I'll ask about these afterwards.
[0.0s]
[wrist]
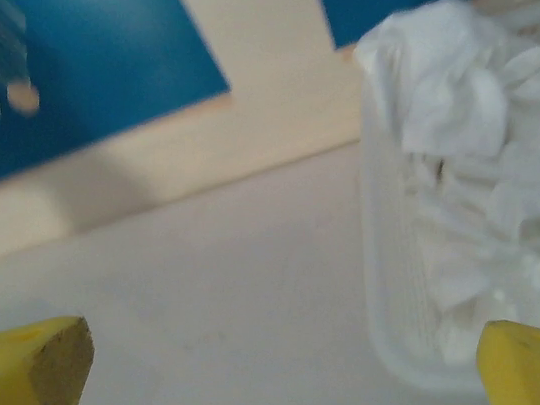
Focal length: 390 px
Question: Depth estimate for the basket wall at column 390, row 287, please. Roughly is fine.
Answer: 247 mm

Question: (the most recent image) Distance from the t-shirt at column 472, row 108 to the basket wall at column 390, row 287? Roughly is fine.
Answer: 175 mm

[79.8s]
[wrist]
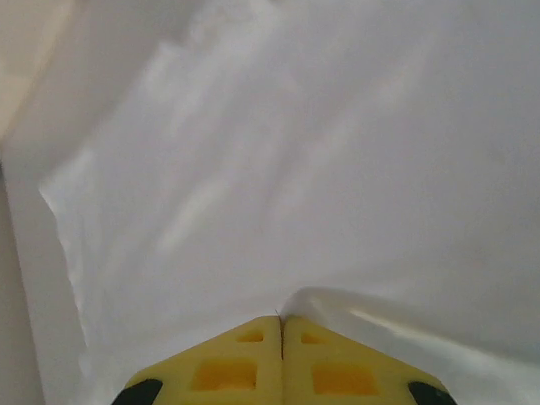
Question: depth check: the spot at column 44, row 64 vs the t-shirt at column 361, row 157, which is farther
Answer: The spot at column 44, row 64

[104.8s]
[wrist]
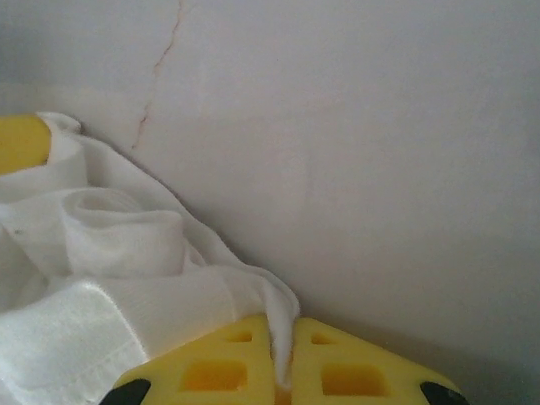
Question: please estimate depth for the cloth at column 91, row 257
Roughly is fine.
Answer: 95 mm

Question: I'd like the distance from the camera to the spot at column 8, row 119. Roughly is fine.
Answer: 141 mm

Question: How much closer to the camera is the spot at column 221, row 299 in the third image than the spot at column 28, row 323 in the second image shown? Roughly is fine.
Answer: 636 mm

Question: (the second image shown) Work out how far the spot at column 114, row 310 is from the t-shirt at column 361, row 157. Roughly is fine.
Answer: 362 mm

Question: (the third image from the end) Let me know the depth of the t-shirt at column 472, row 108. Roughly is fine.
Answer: 318 mm

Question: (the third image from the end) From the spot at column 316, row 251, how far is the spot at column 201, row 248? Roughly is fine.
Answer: 151 mm

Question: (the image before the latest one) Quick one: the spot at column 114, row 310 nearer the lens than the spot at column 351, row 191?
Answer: Nope

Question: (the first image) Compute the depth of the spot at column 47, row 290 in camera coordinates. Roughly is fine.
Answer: 553 mm

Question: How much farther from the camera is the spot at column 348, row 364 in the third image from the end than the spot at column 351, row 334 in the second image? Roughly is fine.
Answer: 77 mm

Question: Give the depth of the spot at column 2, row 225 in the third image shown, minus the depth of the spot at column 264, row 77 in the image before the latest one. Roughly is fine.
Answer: -172 mm

